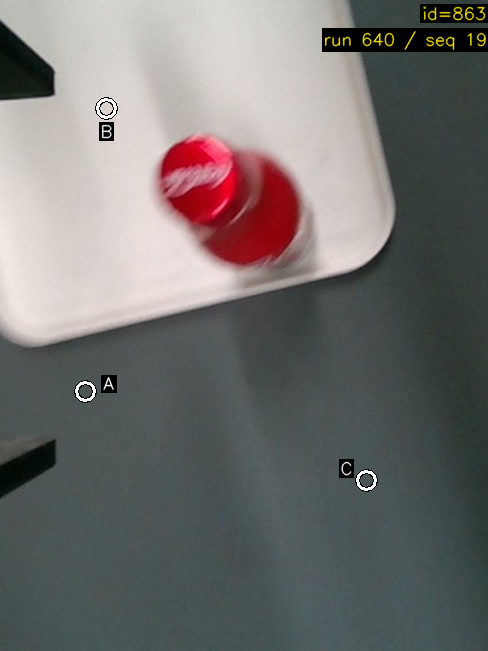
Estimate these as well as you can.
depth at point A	15.1 in
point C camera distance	14.1 in
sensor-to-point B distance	14.2 in
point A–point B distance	7.3 in
